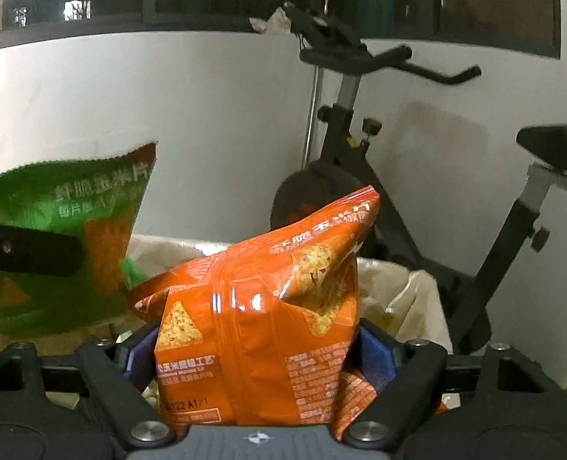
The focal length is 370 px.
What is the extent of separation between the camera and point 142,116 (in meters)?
1.000

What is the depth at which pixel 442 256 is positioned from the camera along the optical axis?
1.118m

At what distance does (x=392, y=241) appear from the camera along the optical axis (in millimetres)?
954

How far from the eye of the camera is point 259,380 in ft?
0.336

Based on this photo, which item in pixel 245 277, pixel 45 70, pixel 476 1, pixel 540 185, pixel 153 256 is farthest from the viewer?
pixel 476 1

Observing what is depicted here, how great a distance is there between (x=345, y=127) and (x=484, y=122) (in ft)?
1.327

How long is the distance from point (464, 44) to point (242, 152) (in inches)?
31.91

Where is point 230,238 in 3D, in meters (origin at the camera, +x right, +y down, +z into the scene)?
(-0.193, 0.033, 1.346)

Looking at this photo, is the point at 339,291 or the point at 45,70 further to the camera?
the point at 45,70

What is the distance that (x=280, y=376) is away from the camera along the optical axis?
103mm

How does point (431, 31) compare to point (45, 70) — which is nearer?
point (45, 70)

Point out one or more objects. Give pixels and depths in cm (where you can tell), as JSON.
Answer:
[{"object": "plastic-lined cardboard box", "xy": [412, 301], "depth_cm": 21.7}, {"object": "orange chip bag", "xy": [262, 311], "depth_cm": 10.6}, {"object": "black exercise bike", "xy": [362, 181]}]

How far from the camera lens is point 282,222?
4.217 ft

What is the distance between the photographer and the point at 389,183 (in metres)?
1.241

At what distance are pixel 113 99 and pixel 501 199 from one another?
1.124 m

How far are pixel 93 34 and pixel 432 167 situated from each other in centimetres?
107.5

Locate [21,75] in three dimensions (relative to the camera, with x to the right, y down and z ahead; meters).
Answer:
(-0.677, -0.409, 0.734)

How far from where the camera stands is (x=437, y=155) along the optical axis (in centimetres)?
105.9
